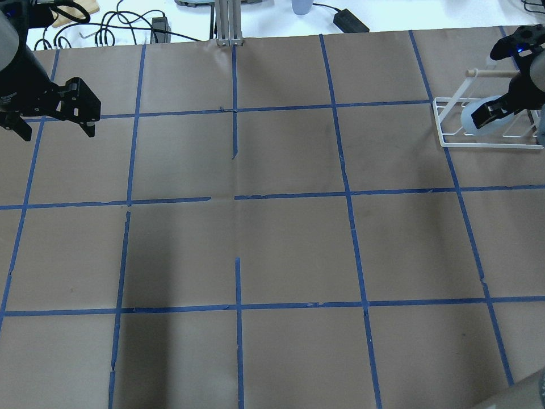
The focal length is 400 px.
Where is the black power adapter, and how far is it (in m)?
(344, 20), 1.164 m
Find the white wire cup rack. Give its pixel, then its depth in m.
(473, 74), 0.778 m
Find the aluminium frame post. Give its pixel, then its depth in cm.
(229, 15), 97.7 cm
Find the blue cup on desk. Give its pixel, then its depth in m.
(301, 7), 1.191 m
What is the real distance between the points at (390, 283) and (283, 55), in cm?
62.9
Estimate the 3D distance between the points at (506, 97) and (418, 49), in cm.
41.4
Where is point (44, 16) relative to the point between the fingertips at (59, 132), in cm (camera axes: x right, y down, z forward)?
3.0, -11.1, -11.3
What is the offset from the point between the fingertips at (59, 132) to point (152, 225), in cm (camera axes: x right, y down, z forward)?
7.4, 15.0, 30.4
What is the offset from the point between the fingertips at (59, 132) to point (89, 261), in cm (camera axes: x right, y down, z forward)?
-5.4, 22.4, 27.5
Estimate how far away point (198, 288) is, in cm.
80.4
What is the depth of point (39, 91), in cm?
44.4
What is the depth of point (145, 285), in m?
0.811
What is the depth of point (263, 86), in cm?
100.7
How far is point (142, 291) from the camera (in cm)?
80.8
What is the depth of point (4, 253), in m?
0.862
